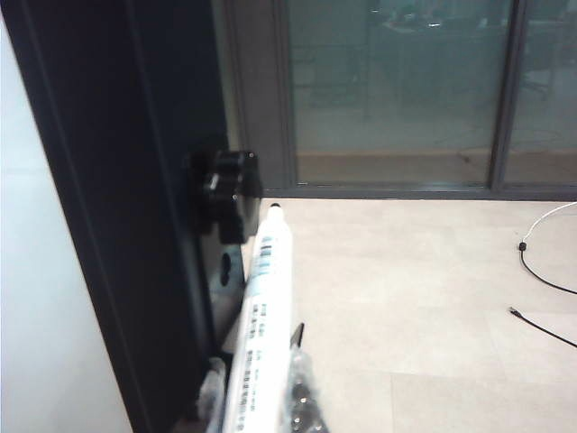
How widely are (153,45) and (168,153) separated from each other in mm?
20

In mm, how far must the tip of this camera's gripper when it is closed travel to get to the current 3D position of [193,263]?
30

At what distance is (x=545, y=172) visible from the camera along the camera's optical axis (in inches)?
80.77

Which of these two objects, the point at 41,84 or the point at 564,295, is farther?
the point at 564,295

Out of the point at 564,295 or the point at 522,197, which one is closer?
the point at 564,295

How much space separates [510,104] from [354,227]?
0.907m

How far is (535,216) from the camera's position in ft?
6.700

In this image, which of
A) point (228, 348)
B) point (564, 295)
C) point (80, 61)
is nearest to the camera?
point (80, 61)

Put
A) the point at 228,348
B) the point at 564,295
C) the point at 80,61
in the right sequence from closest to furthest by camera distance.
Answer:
the point at 80,61, the point at 228,348, the point at 564,295

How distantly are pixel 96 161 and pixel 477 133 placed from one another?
6.886 ft

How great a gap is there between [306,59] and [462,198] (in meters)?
1.062

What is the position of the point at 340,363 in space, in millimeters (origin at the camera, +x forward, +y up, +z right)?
(1260, -453, 143)

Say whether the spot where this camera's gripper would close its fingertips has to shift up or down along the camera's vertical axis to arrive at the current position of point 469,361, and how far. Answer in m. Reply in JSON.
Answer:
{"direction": "down", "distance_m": 0.402}

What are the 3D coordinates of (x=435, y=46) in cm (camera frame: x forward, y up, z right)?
(177.1, 72.5, 60.7)

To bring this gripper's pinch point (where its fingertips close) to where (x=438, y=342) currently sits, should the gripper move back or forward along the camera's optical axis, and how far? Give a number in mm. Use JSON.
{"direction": "forward", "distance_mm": 1220}

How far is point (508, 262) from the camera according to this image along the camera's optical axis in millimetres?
1708

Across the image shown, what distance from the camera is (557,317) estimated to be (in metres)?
1.399

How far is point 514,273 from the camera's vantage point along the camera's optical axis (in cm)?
164.2

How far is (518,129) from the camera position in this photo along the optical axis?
1.969 metres

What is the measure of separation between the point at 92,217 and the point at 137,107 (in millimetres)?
28

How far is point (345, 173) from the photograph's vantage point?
2069 millimetres

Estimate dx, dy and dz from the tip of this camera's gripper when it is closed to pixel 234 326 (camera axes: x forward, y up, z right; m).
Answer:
(0.025, 0.004, -0.008)

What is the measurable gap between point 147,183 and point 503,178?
2.262 metres

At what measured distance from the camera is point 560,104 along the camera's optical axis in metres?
1.897

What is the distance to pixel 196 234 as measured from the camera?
3.77 inches

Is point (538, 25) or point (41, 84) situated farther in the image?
point (538, 25)

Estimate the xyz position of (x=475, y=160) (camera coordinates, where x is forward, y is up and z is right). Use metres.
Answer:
(2.001, 0.268, 0.884)
